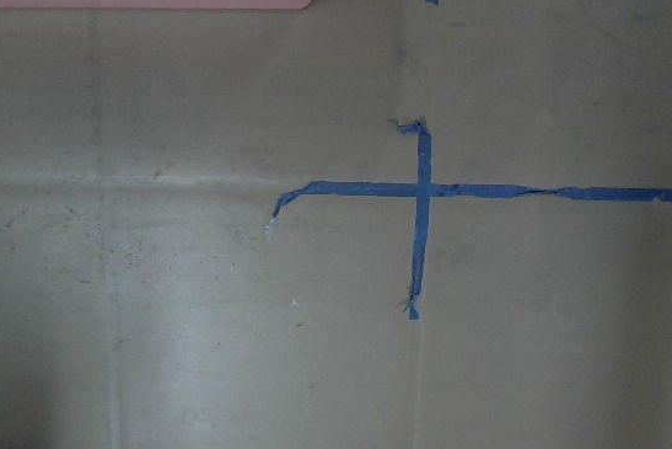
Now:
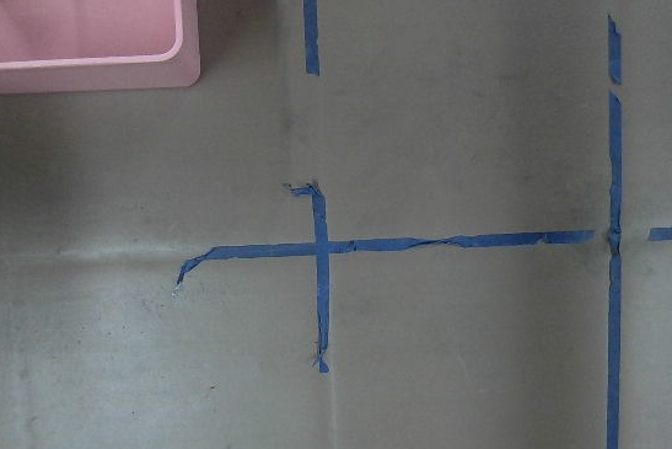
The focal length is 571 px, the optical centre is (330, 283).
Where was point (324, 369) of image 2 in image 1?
[414, 316]
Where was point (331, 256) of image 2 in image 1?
[432, 199]
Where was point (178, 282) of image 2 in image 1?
[273, 215]
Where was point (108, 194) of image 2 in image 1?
[209, 120]
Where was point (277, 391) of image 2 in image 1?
[364, 334]
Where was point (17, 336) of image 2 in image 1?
[110, 258]
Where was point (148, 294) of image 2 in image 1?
[242, 225]
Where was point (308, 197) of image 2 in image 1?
[415, 135]
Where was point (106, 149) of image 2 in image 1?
[210, 72]
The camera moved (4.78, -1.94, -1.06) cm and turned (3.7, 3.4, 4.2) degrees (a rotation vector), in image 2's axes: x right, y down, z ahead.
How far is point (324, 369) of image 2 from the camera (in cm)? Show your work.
Same point in image 1: (414, 316)
Lens distortion: small
With the camera's turn undone = (414, 316) rotated by (-3.7, -3.4, -4.2) degrees = (384, 348)
Parallax in x = 384 − 324 = 60 px
Pixels from centre = 384 − 330 = 54 px
Depth = (focal length × move right − pixels from centre × move ahead) / parallax = (571 × 4.78 − 54 × (-1.06)) / 60 = (2729.38 − (-57.24)) / 60 = 2786.62 / 60 = 46.4 cm
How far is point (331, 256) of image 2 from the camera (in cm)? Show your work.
Same point in image 1: (432, 199)
Lens distortion: small
With the camera's turn undone = (432, 199) rotated by (-3.7, -3.4, -4.2) degrees = (392, 231)
Parallax in x = 392 − 331 = 61 px
Pixels from centre = 392 − 330 = 62 px
Depth = (focal length × move right − pixels from centre × move ahead) / parallax = (571 × 4.78 − 62 × (-1.06)) / 61 = (2729.38 − (-65.72)) / 61 = 2795.1 / 61 = 45.8 cm
